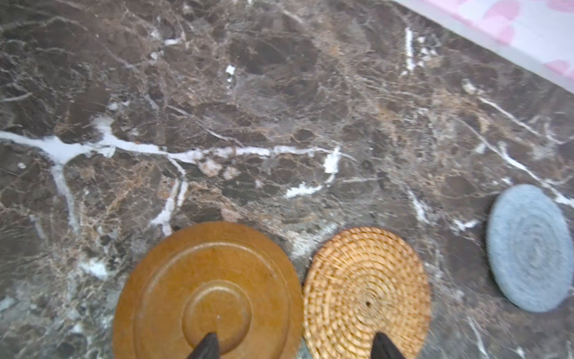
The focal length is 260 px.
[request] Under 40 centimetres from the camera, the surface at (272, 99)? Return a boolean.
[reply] True
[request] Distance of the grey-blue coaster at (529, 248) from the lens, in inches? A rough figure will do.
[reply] Around 9 inches.
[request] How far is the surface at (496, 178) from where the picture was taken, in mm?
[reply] It's roughly 243 millimetres from the lens.
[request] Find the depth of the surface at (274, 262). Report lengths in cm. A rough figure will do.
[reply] That's 17 centimetres.
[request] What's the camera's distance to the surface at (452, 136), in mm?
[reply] Maybe 238 millimetres.
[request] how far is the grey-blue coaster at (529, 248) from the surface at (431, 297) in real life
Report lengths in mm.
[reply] approx 114 millimetres
